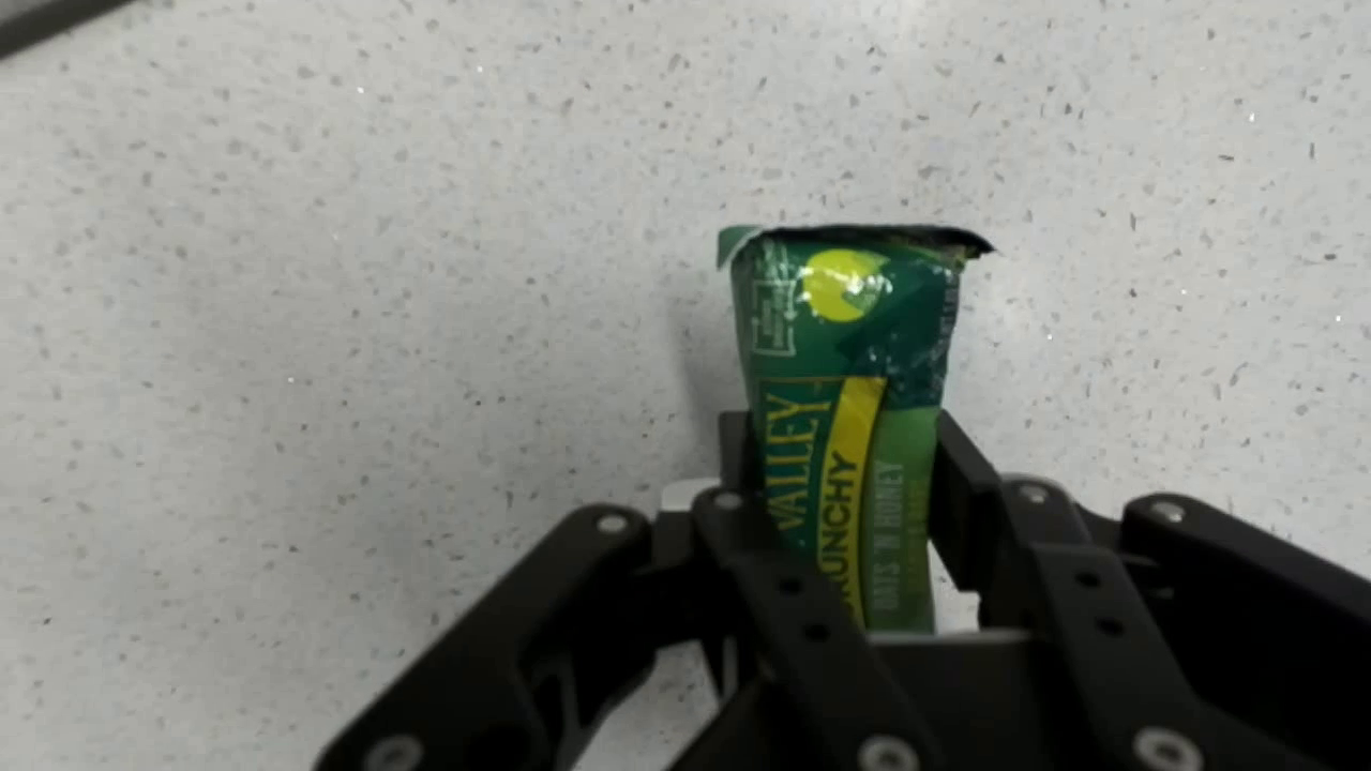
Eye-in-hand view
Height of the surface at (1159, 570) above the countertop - 9.4 cm
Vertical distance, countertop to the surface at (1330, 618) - 11.6 cm
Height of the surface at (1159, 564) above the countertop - 9.4 cm
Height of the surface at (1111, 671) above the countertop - 13.3 cm
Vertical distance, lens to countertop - 20.2 cm
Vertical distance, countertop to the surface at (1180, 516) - 9.2 cm
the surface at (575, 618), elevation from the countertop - 10.8 cm
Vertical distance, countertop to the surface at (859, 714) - 13.9 cm
